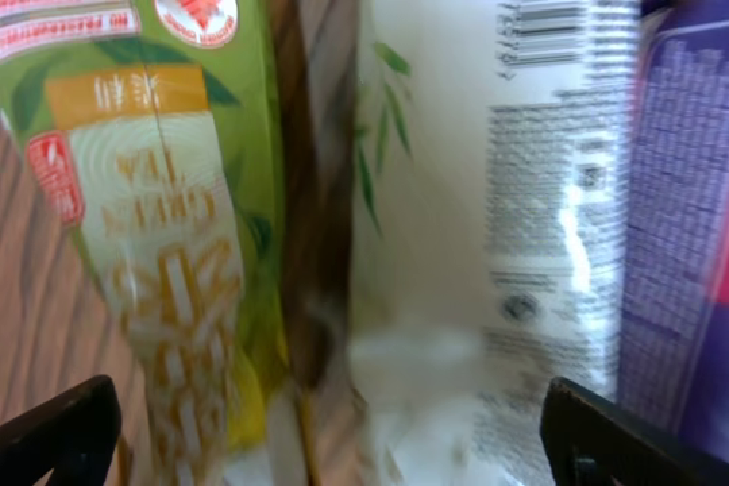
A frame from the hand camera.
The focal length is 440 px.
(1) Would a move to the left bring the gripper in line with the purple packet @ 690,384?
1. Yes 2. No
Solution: 2
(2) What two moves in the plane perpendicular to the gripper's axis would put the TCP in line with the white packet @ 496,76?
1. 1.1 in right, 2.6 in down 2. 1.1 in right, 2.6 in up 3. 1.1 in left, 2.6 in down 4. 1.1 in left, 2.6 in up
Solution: 2
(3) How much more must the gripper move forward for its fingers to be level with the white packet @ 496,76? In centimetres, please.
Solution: 0.9 cm.
